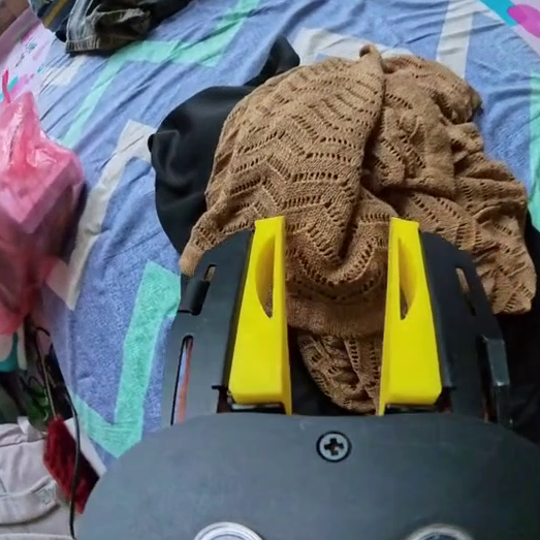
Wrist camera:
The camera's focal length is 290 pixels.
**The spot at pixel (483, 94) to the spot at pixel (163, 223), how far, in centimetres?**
51.2 cm

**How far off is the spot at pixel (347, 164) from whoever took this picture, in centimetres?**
18.6 cm

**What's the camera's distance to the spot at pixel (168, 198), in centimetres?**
34.9 cm

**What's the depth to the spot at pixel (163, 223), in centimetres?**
36.1 cm

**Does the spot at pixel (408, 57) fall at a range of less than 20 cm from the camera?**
no

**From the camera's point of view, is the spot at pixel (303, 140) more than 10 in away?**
no

